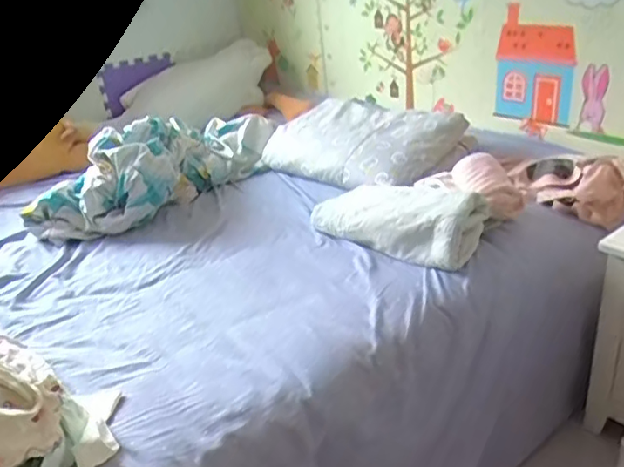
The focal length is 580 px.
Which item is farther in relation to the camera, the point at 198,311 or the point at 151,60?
the point at 151,60

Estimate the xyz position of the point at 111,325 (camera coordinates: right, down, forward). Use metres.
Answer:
(-0.371, 0.170, 1.066)

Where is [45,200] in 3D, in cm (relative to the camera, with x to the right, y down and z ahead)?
(-64.0, -7.9, 138.8)

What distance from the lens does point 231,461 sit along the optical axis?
778 mm

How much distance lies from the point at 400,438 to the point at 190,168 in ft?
3.10

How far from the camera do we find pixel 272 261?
1.21 meters

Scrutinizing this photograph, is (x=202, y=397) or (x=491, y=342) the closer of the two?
(x=202, y=397)

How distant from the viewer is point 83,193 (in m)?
1.37

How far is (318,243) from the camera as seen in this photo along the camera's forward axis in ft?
4.20

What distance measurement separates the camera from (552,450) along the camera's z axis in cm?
115.2

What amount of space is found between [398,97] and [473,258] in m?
0.86

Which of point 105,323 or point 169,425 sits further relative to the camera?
point 105,323

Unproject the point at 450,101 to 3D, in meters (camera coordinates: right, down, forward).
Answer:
(0.428, -0.409, 1.787)

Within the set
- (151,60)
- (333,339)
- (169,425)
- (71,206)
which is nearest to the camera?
(169,425)

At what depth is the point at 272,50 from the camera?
2.36 metres

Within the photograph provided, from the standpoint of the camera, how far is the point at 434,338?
3.354ft

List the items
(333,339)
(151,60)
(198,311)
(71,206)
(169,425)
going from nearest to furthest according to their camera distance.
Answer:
(169,425)
(333,339)
(198,311)
(71,206)
(151,60)

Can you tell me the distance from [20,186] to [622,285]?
169.1cm

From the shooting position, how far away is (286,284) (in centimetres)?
111.9

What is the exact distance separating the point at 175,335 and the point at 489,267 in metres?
0.65

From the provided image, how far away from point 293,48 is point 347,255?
4.244 feet

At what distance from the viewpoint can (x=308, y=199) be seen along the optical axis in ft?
4.97

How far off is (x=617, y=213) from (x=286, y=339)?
830 mm
